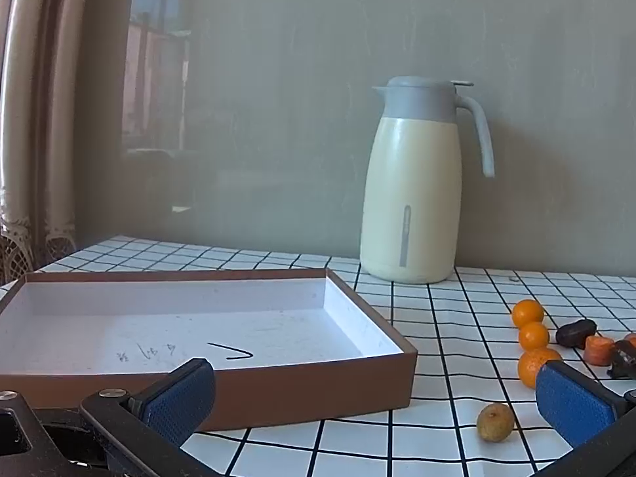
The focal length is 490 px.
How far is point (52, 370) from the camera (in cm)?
32.5
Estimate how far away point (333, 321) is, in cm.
50.8
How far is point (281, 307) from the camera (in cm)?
52.0
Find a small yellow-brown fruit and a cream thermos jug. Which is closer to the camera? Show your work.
Small yellow-brown fruit: at (494, 422), depth ≈ 30.8 cm
Cream thermos jug: at (414, 185), depth ≈ 62.8 cm
Depths: 30.8 < 62.8
Closer to the camera: small yellow-brown fruit
